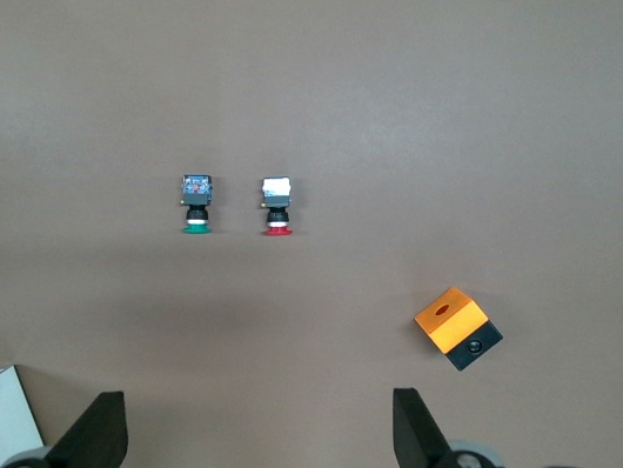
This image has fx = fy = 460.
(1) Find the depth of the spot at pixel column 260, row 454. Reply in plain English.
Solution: 68.6 centimeters, roughly.
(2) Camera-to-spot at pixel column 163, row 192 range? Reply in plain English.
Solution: The camera is 62.9 centimeters from the spot at pixel column 163, row 192.
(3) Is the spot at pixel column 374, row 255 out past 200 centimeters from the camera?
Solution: no
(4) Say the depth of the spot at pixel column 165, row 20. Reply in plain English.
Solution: 59.8 centimeters or so.
